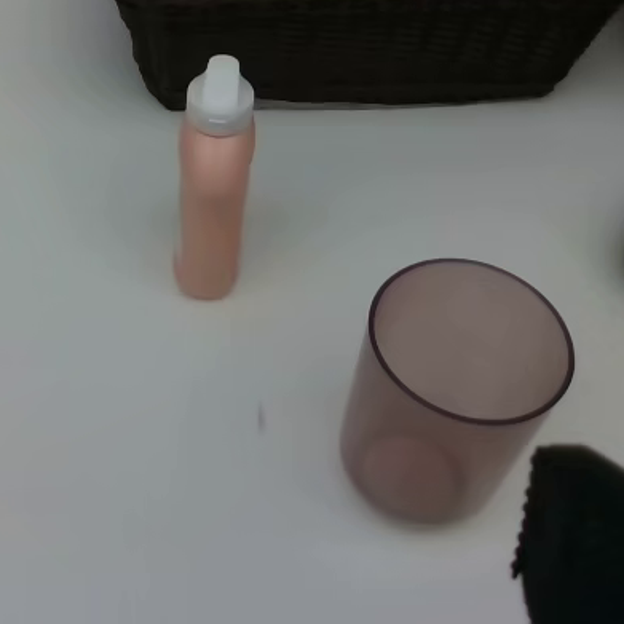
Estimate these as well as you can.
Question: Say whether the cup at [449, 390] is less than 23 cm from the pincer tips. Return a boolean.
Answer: False

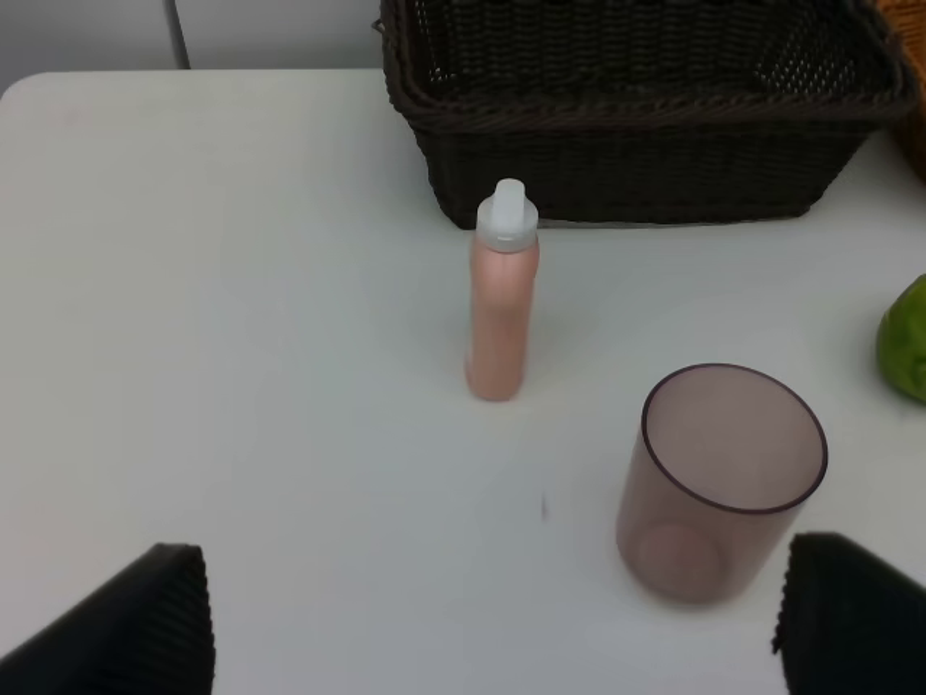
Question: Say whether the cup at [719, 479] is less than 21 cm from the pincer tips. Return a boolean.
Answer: False

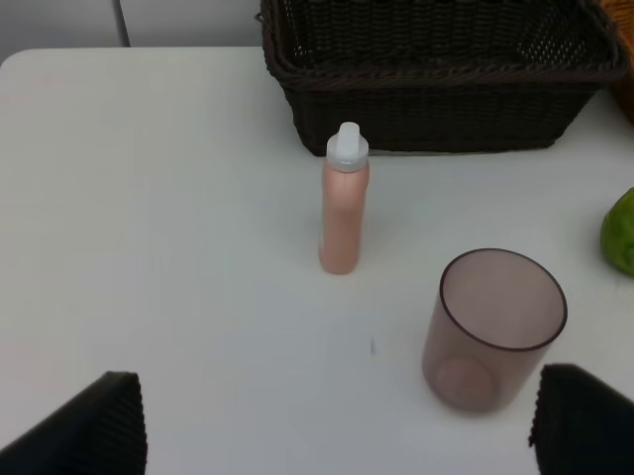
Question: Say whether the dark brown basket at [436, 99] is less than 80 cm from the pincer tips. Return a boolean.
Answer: True

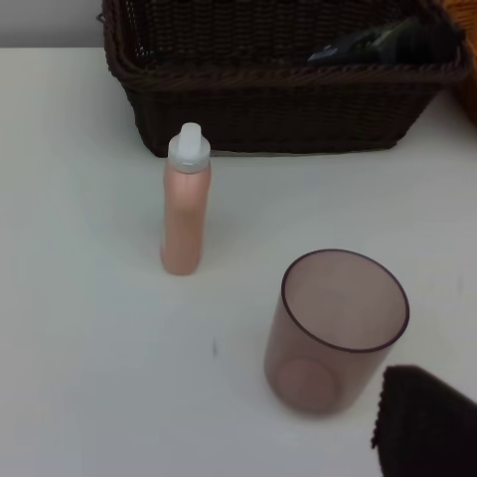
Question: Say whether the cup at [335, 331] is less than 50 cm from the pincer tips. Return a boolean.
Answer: True

